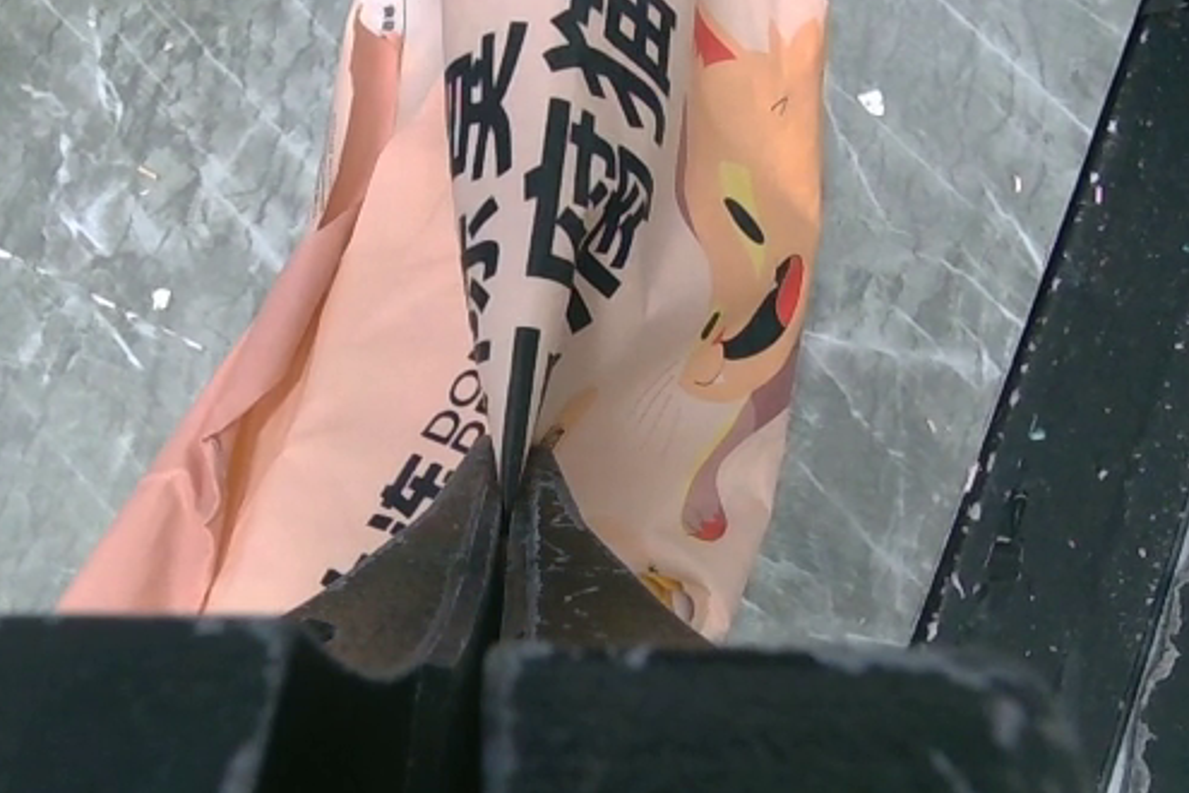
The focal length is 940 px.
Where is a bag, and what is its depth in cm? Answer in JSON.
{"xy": [556, 251], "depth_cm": 12.1}
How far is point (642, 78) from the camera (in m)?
0.139
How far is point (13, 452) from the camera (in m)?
0.288
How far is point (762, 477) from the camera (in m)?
0.215
